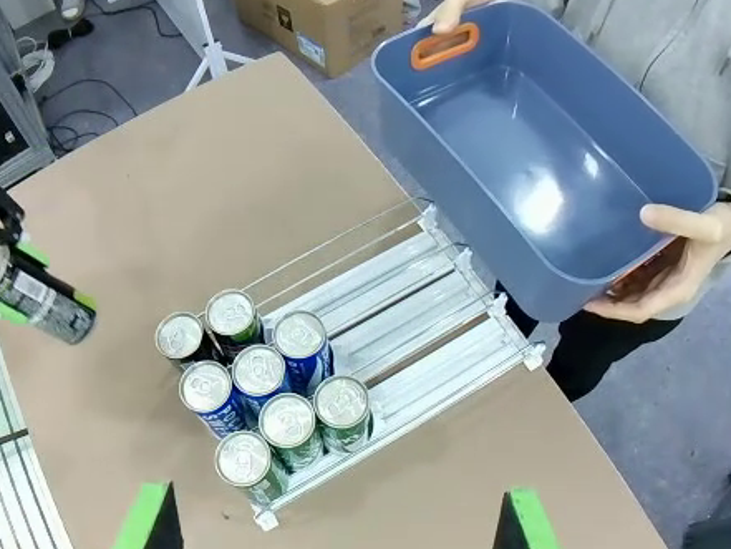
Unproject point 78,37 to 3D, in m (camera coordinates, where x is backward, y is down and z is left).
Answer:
(-2.404, -1.136, 1.301)

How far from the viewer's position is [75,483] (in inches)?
24.73

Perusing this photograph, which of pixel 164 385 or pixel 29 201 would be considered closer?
pixel 164 385

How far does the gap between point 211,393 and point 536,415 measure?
37.4 centimetres

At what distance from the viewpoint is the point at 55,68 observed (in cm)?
231.1

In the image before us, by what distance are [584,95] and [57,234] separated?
2.387 feet

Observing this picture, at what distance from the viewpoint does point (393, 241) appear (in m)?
0.78

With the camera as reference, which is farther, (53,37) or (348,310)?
(53,37)

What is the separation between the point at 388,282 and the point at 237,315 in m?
0.22

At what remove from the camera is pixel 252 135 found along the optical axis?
0.88m

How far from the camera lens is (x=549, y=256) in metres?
0.54

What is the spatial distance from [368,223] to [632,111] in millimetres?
385

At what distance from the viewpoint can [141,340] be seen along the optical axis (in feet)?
2.36

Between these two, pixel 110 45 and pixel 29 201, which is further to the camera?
pixel 110 45

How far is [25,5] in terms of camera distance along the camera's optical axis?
239.3 cm

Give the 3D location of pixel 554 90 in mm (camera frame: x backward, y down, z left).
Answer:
(-598, -199, -202)

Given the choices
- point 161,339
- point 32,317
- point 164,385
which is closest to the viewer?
point 32,317

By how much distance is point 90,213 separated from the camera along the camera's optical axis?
818 mm

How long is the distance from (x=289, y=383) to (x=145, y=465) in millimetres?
217

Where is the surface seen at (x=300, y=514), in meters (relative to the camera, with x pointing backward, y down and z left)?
(-0.616, 0.263, 0.070)

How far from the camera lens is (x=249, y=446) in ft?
1.68

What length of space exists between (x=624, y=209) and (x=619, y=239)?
3.6 cm

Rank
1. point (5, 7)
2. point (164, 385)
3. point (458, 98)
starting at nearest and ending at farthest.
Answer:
point (458, 98), point (164, 385), point (5, 7)
